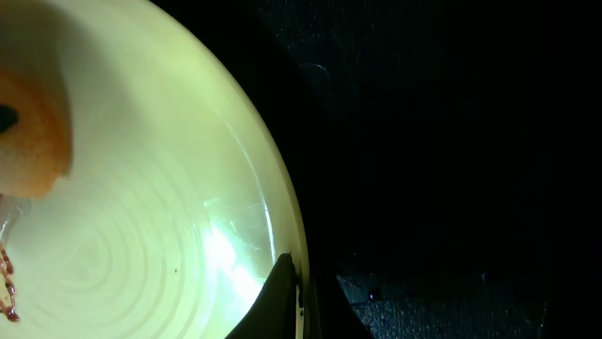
**Question:** Find the depth of the black tray located at 452,141. (Unit: millimetres) Tell me briefly.
**Answer:** Approximately 91 millimetres.

**Question:** Tell me how far into the scene the yellow plate located at 160,189 sits, measured from the camera. (Unit: millimetres) Tell me briefly.
**Answer:** Roughly 107 millimetres from the viewpoint.

**Question:** The orange sponge located at 33,132 — depth? (Unit: millimetres) Tell me briefly.
**Answer:** Close to 109 millimetres.

**Question:** distance camera pixel 174,200
(Unit: millimetres) Tell me briefly.
**Answer:** Looks like 107 millimetres.

**Question:** Tell me the distance between the yellow plate located at 160,189 and pixel 198,303. (Unit: millimetres) Tell me briefly.
**Answer:** ~44 millimetres

